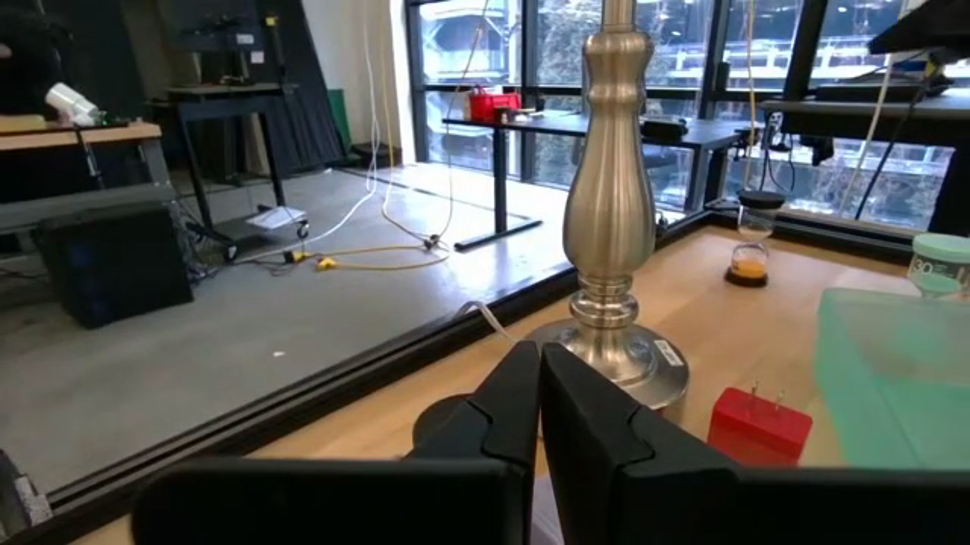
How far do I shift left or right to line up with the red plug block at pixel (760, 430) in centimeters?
right 13.5 centimetres
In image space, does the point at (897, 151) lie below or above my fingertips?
above
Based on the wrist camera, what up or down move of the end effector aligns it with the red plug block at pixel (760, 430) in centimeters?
down 11.2 centimetres
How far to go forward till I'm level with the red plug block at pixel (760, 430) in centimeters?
roughly 12.3 centimetres
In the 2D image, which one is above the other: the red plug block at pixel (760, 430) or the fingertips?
the fingertips
